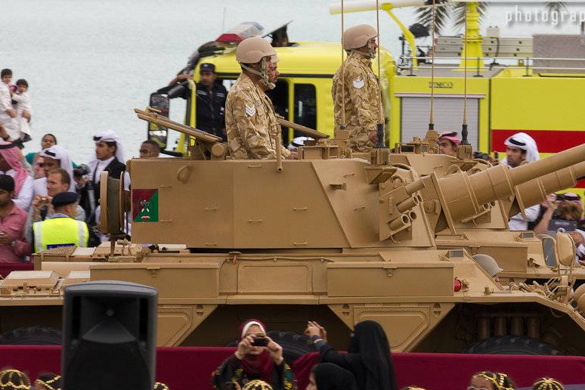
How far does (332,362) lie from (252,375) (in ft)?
2.27

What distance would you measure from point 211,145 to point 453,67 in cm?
1714

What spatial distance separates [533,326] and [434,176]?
151cm

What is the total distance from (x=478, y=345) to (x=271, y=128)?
2510 millimetres

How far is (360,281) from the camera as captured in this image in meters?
23.1

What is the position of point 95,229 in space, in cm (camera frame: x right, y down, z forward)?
(-207, 36, 3035)

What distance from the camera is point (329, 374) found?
17.3 m

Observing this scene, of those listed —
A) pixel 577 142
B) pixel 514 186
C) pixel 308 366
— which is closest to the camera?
pixel 308 366

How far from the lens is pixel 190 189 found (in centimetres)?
2358

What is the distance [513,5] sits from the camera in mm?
49291

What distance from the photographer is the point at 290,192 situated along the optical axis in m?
23.5

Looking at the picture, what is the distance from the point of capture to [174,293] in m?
23.2

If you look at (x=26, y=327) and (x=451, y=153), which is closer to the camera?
(x=26, y=327)

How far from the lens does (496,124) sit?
38.1 metres

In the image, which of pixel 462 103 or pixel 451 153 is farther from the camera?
pixel 462 103

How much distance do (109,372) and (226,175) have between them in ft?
30.1

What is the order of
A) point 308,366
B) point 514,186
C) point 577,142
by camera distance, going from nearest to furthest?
point 308,366
point 514,186
point 577,142

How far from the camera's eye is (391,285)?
2316 cm

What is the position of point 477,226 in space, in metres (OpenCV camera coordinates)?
(1.85, 0.31, 28.85)

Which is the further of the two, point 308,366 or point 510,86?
point 510,86

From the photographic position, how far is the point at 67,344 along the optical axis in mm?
14252

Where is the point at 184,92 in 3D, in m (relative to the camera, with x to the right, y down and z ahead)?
(-1.42, -1.34, 37.62)

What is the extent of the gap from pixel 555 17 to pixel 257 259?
1058 inches
